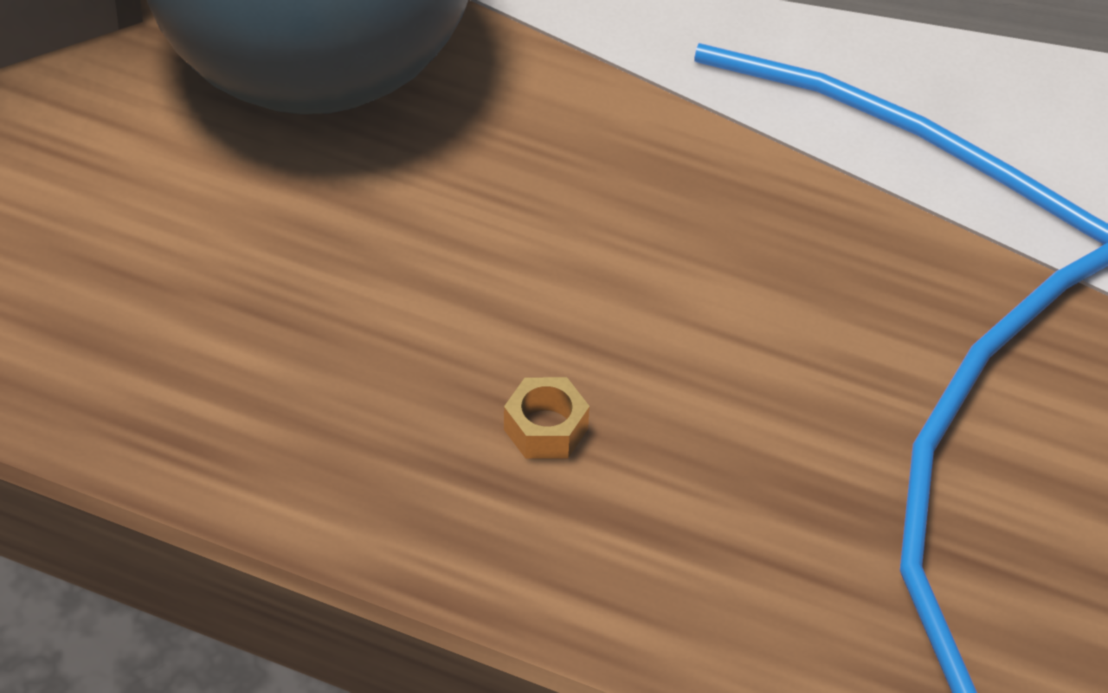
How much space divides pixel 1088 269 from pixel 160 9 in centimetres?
17.6

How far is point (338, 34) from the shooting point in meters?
0.51

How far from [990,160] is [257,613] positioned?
16.3cm

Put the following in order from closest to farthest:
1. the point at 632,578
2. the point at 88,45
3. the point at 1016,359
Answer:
1. the point at 632,578
2. the point at 1016,359
3. the point at 88,45

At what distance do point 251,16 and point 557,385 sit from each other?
85mm

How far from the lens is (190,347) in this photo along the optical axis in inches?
20.00

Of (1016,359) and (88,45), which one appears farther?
(88,45)

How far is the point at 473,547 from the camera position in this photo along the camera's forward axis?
1.582 ft

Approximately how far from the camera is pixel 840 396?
50.5cm

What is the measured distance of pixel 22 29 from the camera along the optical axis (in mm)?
545

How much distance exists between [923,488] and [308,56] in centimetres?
13.3

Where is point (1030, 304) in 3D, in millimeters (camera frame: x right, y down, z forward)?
(86, -8, 514)

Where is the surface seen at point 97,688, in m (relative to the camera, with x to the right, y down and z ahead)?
(-0.209, 0.156, 1.302)

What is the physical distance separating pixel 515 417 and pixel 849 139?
0.318ft

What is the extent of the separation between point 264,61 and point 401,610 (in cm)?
10.5

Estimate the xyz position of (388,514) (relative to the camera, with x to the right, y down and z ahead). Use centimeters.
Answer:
(-2.8, 2.9, 48.6)

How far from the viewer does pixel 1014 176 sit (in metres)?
0.53

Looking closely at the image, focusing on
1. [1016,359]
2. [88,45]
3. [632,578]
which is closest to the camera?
[632,578]

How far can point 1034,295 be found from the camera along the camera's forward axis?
1.690 ft

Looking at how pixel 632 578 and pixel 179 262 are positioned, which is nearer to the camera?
pixel 632 578

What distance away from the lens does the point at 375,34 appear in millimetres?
508

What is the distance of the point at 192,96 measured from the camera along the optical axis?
0.55 m
